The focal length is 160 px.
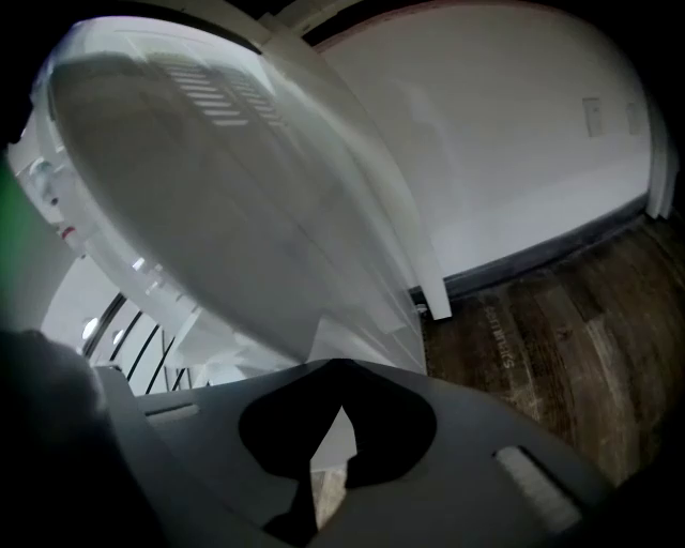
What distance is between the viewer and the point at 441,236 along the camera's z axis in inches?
12.44

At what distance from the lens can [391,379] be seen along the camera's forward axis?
0.073 meters

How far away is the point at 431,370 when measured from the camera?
0.350m

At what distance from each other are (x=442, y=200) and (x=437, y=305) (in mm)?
252

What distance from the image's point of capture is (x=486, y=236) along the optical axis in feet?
0.947

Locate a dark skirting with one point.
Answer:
[558, 250]

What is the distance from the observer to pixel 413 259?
29.7 centimetres

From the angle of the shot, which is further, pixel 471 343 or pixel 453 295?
pixel 453 295

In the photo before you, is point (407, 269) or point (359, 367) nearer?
point (359, 367)

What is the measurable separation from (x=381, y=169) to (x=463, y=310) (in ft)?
1.414

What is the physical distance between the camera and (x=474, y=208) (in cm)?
25.8

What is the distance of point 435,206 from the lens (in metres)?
0.277

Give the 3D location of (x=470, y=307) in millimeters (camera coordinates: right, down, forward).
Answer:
(367, 86, 387)

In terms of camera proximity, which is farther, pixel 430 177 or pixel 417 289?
pixel 417 289

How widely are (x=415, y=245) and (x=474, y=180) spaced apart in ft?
0.577

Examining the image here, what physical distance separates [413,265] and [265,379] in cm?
30.9

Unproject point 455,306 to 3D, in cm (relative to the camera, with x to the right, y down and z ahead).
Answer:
(33.4, 8.6, 41.5)

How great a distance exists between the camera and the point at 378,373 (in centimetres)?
8.3
